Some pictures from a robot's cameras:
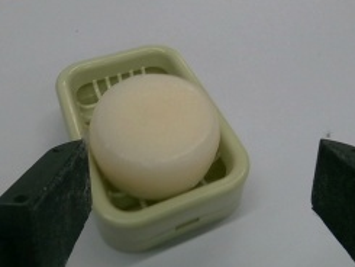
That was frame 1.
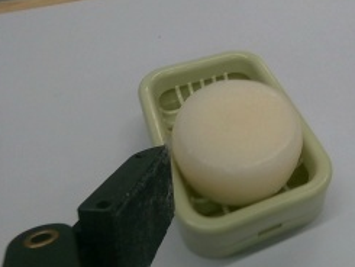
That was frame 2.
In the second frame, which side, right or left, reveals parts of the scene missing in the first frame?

left

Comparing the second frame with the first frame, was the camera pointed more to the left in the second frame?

yes

